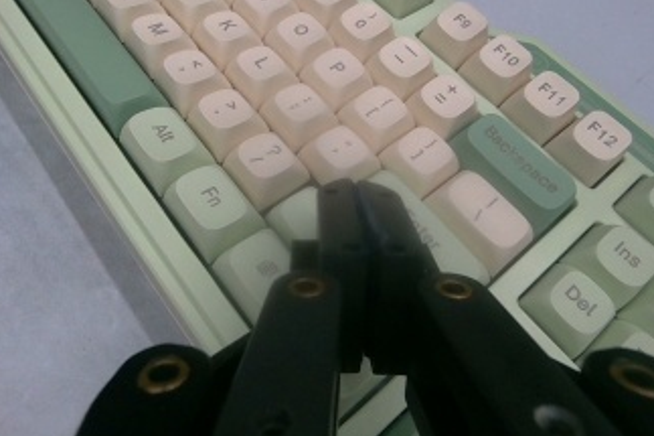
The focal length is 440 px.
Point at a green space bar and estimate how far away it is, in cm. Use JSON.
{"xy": [114, 82], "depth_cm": 12.4}
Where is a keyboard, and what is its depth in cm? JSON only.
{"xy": [235, 82], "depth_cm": 13.3}
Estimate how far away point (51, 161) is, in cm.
13.9
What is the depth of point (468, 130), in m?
0.127
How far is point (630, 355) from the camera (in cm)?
6.1
